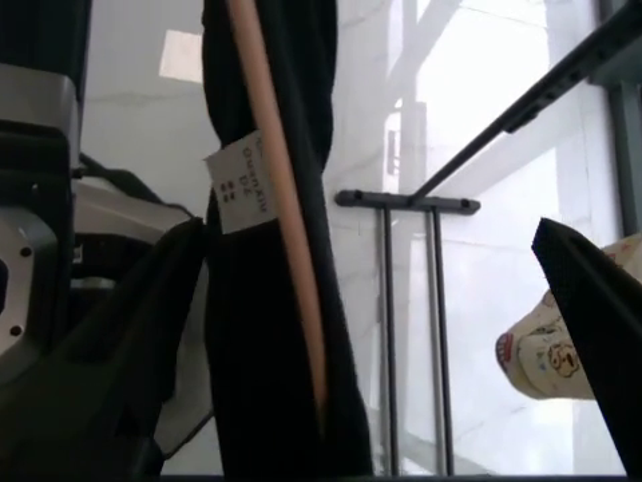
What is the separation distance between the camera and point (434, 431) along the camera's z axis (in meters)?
1.08

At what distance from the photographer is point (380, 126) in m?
1.20

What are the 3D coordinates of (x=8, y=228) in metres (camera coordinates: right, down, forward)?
(-0.248, -0.010, 0.347)

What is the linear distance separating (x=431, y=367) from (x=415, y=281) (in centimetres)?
22.6

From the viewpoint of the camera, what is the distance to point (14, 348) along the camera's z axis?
0.33 meters

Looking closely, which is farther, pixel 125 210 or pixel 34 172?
pixel 125 210

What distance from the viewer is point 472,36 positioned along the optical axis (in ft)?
4.31

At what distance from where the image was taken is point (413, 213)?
118.4 centimetres

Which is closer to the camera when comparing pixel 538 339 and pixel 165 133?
pixel 538 339

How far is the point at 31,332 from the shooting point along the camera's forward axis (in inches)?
13.30

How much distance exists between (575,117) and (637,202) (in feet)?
1.09

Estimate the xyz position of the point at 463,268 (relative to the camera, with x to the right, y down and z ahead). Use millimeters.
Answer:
(395, 75, 1179)

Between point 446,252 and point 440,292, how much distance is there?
4.44 inches

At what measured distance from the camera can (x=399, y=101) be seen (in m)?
1.22

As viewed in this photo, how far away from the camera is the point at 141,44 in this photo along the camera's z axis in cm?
109.8

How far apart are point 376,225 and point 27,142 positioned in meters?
0.88

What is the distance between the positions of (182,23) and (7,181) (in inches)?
36.61

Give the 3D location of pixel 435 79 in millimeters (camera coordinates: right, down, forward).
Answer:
(340, -476, 1258)

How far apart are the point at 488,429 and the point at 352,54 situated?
1082mm

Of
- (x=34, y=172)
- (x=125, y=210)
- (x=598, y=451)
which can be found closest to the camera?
(x=34, y=172)

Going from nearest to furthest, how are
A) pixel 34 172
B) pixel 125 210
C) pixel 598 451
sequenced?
pixel 34 172 < pixel 125 210 < pixel 598 451

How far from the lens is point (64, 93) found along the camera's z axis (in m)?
0.39

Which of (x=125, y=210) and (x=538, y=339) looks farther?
(x=125, y=210)
